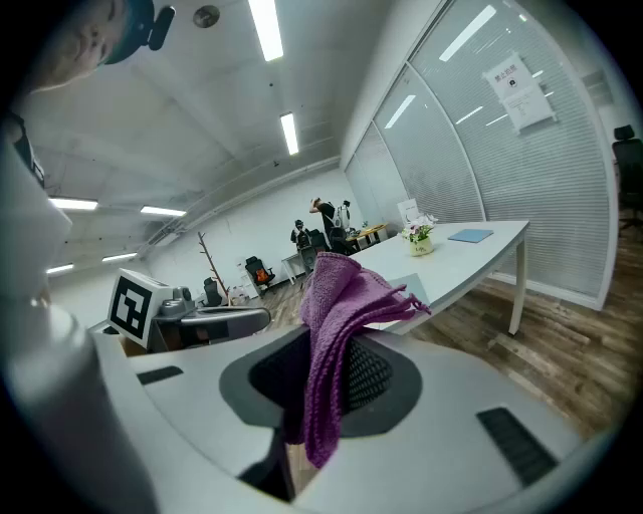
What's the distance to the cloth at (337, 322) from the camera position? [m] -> 0.09 m
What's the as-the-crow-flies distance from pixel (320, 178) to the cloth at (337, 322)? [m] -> 4.93 m
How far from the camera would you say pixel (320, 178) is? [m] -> 4.40 m
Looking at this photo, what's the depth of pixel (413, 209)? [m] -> 1.20 m
